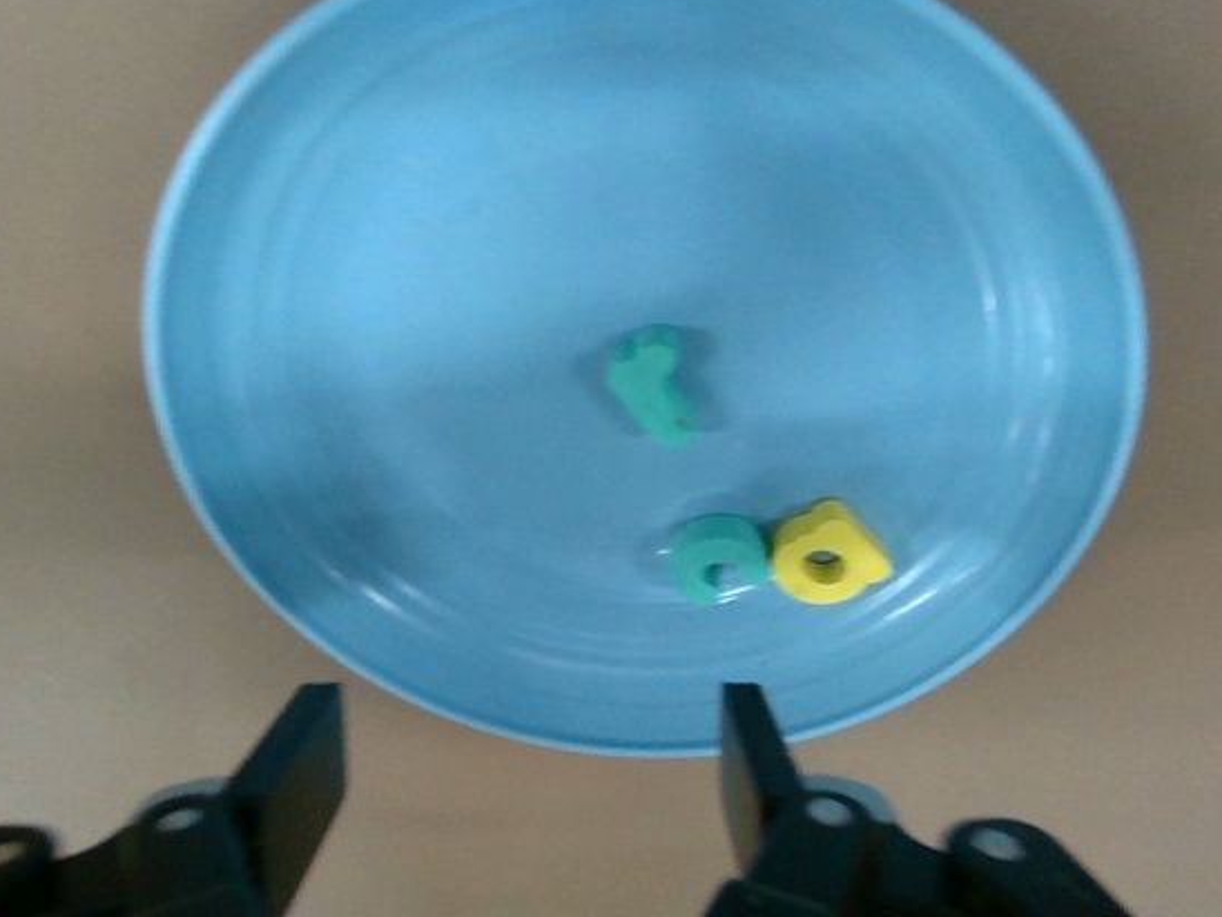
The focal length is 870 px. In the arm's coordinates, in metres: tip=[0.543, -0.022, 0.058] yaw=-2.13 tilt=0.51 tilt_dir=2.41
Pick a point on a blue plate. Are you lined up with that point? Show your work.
Blue plate: at (558, 134)
Where the gripper would land: (566, 513)
Offset right in the picture ≈ 0.001 m
Offset up in the picture ≈ 0.093 m
Picture right, in the arm's axes = (cos(yaw), sin(yaw)) = (cos(-2.13), sin(-2.13)) = (-0.531, -0.848)
Picture up, in the arm's axes = (-sin(yaw), cos(yaw)) = (0.848, -0.531)
Move = offset right · picture right + offset up · picture up = 0.001 · (-0.531, -0.848) + 0.093 · (0.848, -0.531) = (0.078, -0.050) m
New position = tip + move = (0.543, -0.022) + (0.078, -0.050) = (0.621, -0.072) m
Length of the move = √(0.078² + (-0.050)²) = 0.093 m
Lined up (within 0.02 m)? 0.093 ≥ 0.02, so no
